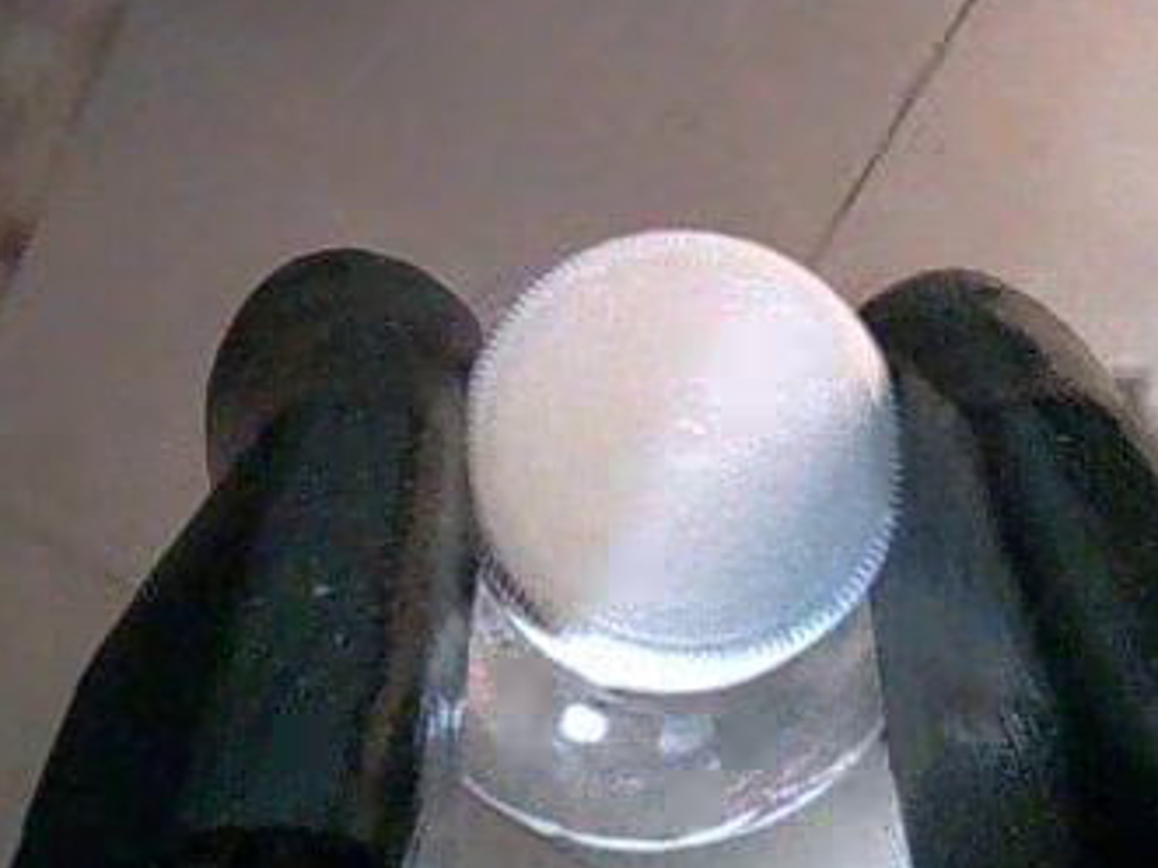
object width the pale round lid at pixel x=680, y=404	2.6 cm
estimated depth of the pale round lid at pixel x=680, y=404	8.8 cm
